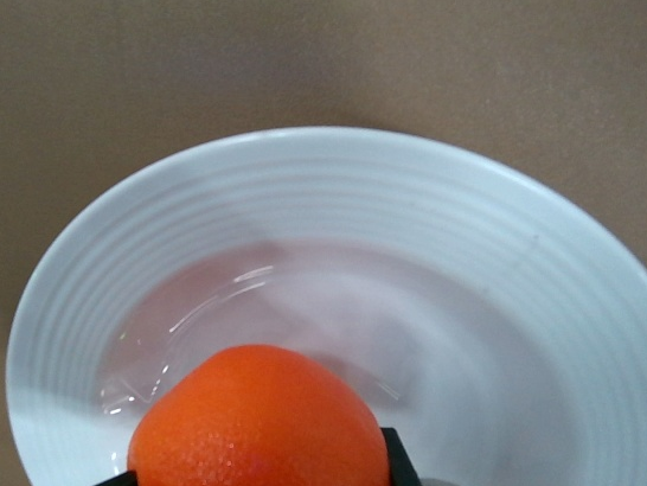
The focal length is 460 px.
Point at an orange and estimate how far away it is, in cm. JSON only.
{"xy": [258, 458], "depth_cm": 11.2}
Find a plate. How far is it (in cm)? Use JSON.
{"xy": [493, 324], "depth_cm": 13.7}
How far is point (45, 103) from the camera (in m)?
0.146
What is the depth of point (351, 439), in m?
0.122
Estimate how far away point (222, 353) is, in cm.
13.9
